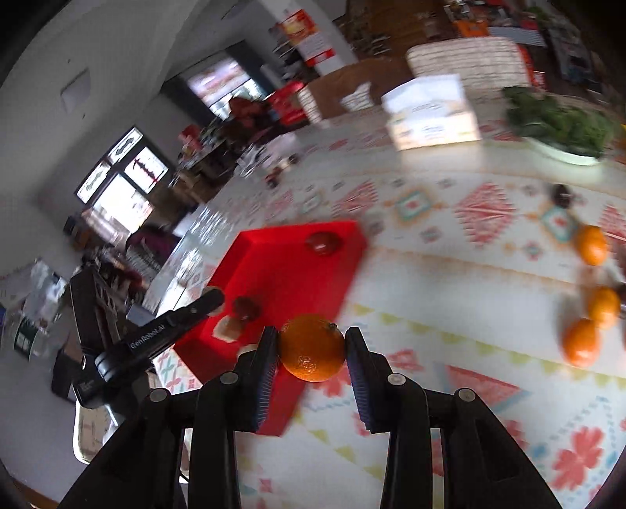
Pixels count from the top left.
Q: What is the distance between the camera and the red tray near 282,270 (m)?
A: Around 0.328 m
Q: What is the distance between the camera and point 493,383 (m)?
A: Around 0.122 m
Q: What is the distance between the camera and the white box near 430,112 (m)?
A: Around 0.267 m
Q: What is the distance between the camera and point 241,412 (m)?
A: Around 0.065 m
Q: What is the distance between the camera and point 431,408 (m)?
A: Around 0.063 m
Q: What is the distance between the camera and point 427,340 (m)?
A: Around 0.174 m
